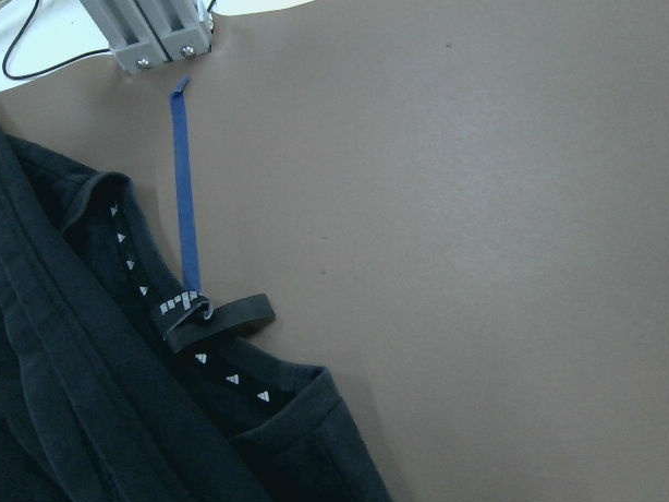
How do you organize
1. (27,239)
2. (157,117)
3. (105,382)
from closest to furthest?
1. (105,382)
2. (27,239)
3. (157,117)

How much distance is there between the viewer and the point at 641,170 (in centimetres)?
26.9

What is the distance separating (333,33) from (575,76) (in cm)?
16.1

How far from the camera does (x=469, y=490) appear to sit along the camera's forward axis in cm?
21.4

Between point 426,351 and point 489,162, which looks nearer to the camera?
point 426,351

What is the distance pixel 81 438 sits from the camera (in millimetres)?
243

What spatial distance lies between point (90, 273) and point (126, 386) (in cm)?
7.7

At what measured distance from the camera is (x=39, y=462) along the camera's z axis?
9.72 inches

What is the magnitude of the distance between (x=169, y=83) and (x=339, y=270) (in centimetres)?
19.2

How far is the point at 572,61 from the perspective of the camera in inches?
12.13

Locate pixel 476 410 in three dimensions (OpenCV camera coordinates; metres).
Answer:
(0.064, 0.072, 0.228)

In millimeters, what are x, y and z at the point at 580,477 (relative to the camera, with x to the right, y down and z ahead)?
(103, 95, 210)

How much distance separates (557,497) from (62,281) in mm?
275

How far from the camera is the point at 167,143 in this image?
33.2 cm

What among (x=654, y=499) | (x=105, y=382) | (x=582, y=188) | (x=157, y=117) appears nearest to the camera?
(x=654, y=499)

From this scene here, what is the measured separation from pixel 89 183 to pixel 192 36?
0.122 meters

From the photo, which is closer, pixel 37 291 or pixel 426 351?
pixel 426 351

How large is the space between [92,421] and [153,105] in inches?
8.34

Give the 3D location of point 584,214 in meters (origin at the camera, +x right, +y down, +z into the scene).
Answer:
(0.131, -0.019, 0.263)

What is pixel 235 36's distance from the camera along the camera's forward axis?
14.26 inches

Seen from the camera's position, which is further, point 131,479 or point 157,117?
point 157,117

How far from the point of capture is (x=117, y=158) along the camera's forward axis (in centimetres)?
33.4

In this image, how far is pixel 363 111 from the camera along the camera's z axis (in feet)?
1.041
